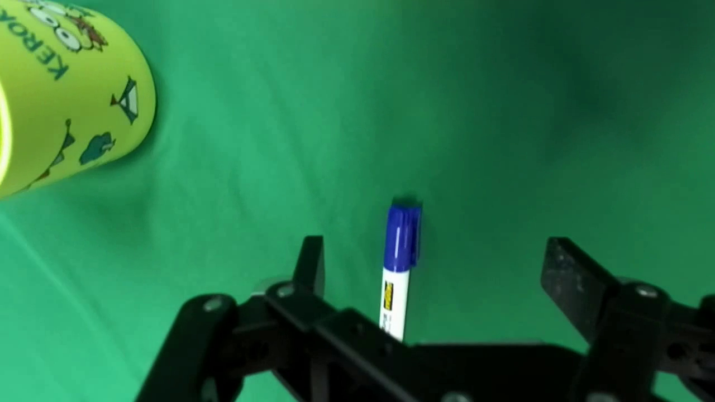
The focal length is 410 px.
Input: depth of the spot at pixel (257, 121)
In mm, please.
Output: 233 millimeters.
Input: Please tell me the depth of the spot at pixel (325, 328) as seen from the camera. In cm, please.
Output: 9.1 centimeters.
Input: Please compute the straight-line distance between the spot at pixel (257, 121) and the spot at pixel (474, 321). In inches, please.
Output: 7.2 inches.
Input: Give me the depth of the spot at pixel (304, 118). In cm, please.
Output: 23.0 centimeters.
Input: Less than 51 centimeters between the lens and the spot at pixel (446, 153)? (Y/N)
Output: Y.
